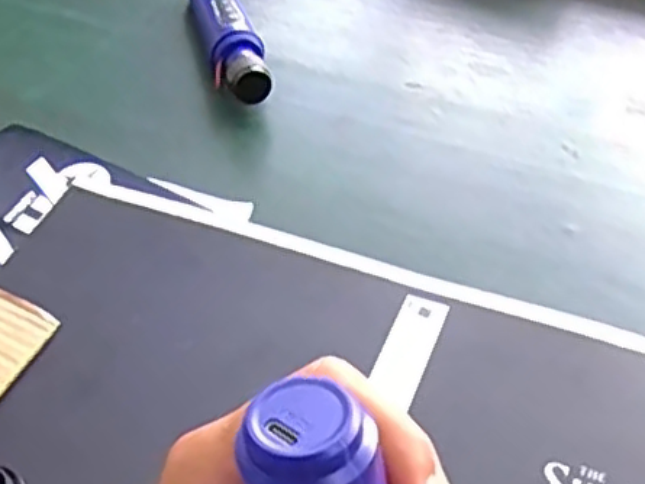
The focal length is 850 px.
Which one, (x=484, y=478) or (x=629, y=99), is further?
(x=629, y=99)

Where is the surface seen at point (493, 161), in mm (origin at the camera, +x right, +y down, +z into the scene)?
(111, -52, 564)

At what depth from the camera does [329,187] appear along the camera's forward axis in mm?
546

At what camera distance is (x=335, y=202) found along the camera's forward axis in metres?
0.535

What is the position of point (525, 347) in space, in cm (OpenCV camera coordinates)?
(10.3, 5.4, 44.0)

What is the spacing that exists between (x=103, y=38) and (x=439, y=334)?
14.56 inches

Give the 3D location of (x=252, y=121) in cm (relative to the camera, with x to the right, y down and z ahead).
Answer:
(-4.9, -8.6, 60.2)

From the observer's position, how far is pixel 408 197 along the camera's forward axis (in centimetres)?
53.9

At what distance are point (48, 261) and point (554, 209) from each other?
0.304m

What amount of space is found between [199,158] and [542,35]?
0.295 m

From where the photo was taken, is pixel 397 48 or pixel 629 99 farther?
pixel 397 48

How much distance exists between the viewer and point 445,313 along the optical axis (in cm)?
45.8

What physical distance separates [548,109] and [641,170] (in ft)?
0.268

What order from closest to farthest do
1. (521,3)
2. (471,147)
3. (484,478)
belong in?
(484,478), (471,147), (521,3)

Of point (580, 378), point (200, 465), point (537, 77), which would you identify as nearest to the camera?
point (200, 465)

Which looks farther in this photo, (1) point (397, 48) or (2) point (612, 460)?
(1) point (397, 48)

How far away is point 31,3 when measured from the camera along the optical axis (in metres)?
0.739

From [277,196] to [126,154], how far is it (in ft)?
0.365

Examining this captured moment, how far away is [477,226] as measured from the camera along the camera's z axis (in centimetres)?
51.7

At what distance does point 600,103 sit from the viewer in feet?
1.984

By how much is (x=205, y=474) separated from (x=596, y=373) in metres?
0.272

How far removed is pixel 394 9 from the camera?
0.712 metres

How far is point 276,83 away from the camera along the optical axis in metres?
0.619
